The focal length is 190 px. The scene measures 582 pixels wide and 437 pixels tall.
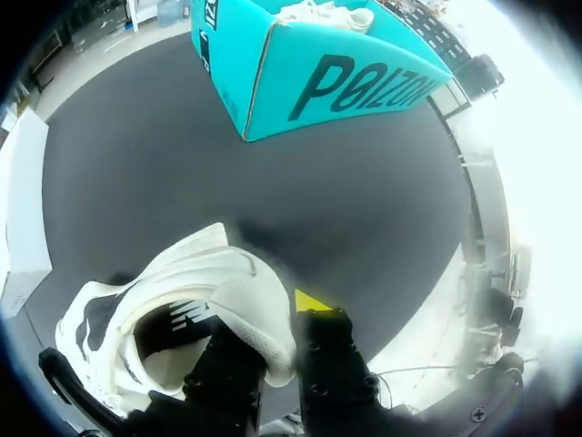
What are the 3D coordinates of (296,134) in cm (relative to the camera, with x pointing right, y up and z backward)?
(1.5, 11.3, -23.3)

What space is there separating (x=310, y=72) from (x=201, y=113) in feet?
0.49

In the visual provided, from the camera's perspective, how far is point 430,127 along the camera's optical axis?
0.35m

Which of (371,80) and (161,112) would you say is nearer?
(371,80)

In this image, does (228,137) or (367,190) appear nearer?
(228,137)

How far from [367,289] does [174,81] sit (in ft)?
1.37

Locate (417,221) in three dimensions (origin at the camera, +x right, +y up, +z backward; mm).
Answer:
(240, -1, -286)

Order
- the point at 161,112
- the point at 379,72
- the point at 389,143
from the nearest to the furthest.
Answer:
the point at 379,72, the point at 161,112, the point at 389,143

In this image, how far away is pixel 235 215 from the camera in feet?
0.67

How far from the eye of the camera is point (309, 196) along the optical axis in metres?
0.23

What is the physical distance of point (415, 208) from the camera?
28.6cm

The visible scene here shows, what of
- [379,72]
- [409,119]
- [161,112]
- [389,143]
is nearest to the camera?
[379,72]

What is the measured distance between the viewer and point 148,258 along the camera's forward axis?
6.71 inches

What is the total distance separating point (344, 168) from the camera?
0.25m

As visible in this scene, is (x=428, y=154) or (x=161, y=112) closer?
(x=161, y=112)

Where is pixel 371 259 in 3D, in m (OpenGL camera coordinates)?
(0.122, -0.053, -0.246)

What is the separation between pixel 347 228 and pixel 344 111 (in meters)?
0.17

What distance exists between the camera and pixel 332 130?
250mm

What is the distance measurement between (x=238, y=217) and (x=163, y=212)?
0.285ft

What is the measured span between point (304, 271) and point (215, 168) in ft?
0.51

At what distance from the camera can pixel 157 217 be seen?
17.9cm

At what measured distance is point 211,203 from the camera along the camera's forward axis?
197mm

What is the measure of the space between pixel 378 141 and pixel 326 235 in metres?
0.19
